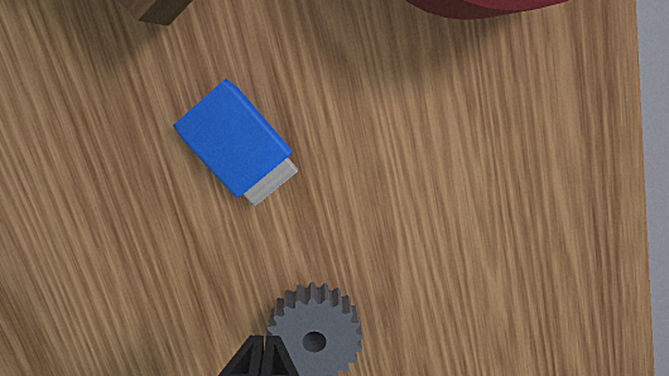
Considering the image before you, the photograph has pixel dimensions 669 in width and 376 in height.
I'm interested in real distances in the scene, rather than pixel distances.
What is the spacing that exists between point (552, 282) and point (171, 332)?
18.6 cm

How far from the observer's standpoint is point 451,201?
0.219 metres

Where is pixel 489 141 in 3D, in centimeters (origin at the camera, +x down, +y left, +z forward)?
(-2.0, -6.7, 21.2)

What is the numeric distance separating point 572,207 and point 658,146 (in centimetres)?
119.4

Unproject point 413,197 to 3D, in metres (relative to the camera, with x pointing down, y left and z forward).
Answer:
(0.004, -0.035, 0.217)

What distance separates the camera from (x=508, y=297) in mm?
234

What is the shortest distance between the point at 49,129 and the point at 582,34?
229 millimetres

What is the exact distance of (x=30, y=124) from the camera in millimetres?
200

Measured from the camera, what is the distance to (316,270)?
22.5cm

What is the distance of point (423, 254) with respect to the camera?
0.226 m

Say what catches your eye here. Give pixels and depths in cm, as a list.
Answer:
- plug (236, 143): 19.9 cm
- gear (322, 318): 21.5 cm

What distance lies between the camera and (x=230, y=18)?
192mm

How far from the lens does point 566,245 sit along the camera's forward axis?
0.228m

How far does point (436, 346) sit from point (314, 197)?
0.098 metres

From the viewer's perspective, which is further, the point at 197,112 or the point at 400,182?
the point at 400,182

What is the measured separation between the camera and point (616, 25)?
0.201 metres
